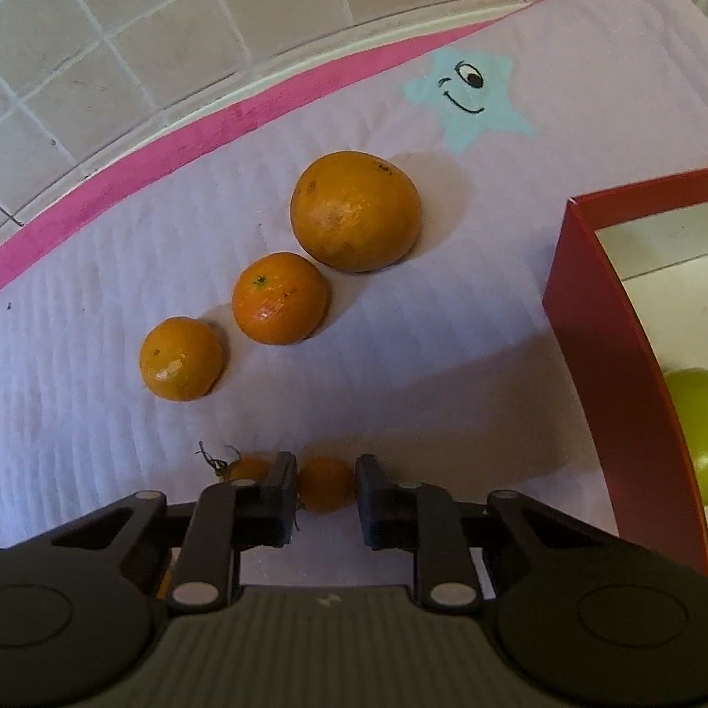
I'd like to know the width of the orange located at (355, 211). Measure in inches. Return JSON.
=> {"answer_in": 2.2}
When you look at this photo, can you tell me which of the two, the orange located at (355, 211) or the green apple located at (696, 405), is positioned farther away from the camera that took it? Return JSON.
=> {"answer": "orange"}
